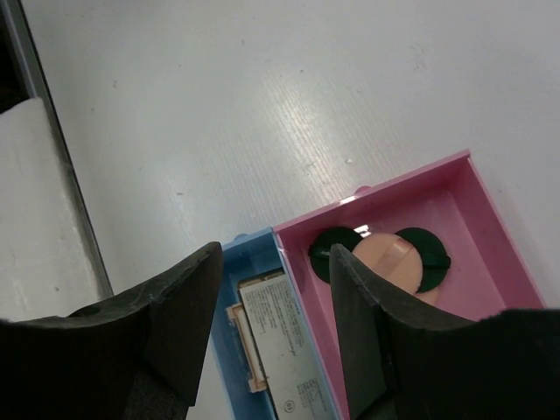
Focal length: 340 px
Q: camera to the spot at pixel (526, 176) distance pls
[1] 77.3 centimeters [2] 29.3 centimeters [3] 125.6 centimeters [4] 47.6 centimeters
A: 2
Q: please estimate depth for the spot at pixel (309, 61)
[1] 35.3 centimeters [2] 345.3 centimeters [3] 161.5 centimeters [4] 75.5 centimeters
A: 1
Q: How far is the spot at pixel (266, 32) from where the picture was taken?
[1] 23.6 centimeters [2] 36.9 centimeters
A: 2
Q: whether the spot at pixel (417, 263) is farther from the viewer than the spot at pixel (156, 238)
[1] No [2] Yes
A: 1
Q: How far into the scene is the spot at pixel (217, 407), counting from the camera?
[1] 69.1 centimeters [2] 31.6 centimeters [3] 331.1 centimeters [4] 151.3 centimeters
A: 2
